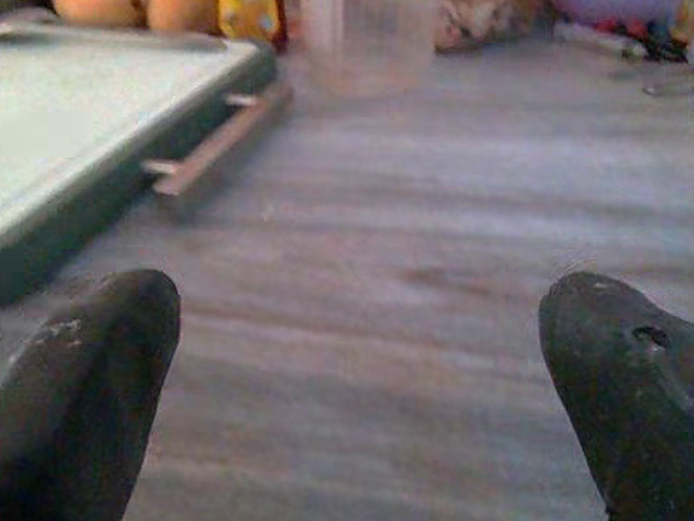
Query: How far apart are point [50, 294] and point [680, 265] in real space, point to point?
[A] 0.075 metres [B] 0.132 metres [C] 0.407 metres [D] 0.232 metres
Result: [D] 0.232 metres
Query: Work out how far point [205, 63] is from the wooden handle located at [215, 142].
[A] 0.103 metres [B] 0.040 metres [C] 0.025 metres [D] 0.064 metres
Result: [A] 0.103 metres
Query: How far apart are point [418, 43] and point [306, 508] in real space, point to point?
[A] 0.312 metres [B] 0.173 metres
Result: [A] 0.312 metres
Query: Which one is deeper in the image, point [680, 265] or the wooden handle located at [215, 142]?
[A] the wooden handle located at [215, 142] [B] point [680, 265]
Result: [A] the wooden handle located at [215, 142]
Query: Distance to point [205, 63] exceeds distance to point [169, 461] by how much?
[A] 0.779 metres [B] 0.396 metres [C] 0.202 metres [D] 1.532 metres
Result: [C] 0.202 metres
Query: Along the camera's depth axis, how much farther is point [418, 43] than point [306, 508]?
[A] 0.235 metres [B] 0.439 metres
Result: [A] 0.235 metres
